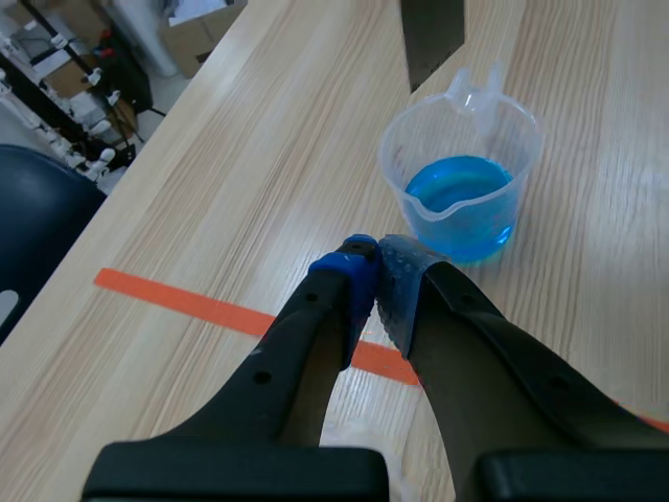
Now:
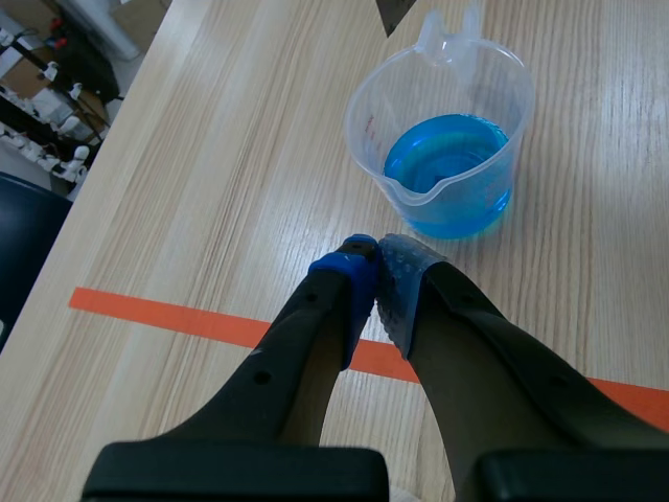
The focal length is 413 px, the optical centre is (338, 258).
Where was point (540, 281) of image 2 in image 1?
[531, 308]
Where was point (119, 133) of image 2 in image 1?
[161, 138]
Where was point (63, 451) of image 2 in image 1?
[68, 414]
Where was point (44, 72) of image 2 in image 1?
[88, 76]
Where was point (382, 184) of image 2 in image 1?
[403, 200]
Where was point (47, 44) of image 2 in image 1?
[93, 52]
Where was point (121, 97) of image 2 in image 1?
[155, 109]
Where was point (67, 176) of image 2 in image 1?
[89, 175]
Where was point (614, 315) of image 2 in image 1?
[592, 344]
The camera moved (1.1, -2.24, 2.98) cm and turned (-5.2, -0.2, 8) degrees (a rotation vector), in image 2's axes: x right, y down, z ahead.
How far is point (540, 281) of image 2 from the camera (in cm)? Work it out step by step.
In image 1: (531, 308)
Lens distortion: small
With the camera's turn undone = (531, 308) rotated by (5.2, 0.2, -8) degrees = (534, 243)
Disparity in y = 243 - 281 = -38 px
Pixels from centre = 243 - 258 = -15 px
Depth = (focal length × move down - pixels from centre × move ahead) / disparity = (413 × (-2.24) - (-15) × 2.98) / (-38) = (-925.12 - (-44.7)) / (-38) = -880.42 / (-38) = 23.2 cm
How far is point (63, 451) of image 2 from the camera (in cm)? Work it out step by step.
In image 1: (68, 414)
Lens distortion: small
With the camera's turn undone = (68, 414) rotated by (5.2, 0.2, -8) degrees = (100, 407)
Disparity in y = 407 - 451 = -44 px
Pixels from centre = 407 - 258 = 149 px
Depth = (focal length × move down - pixels from centre × move ahead) / disparity = (413 × (-2.24) - 149 × 2.98) / (-44) = (-925.12 - 444.02) / (-44) = -1369.14 / (-44) = 31.1 cm
